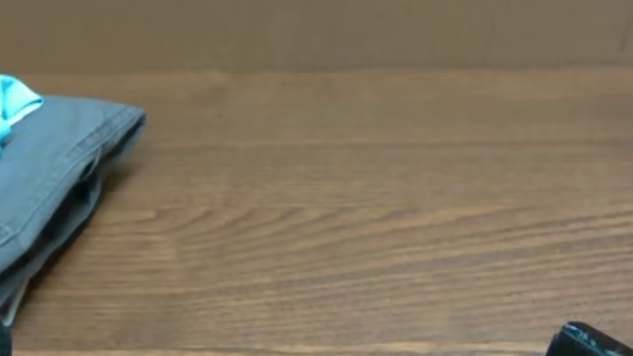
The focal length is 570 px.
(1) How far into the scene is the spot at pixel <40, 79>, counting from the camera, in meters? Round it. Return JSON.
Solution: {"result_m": 0.58}
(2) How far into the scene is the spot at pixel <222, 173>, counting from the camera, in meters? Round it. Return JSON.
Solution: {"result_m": 0.44}
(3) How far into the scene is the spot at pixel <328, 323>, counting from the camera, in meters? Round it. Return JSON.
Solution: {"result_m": 0.32}
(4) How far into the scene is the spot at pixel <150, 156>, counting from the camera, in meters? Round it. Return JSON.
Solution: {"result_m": 0.46}
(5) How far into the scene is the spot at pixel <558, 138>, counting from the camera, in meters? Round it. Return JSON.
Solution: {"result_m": 0.50}
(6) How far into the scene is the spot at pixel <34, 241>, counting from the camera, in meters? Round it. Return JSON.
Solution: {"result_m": 0.30}
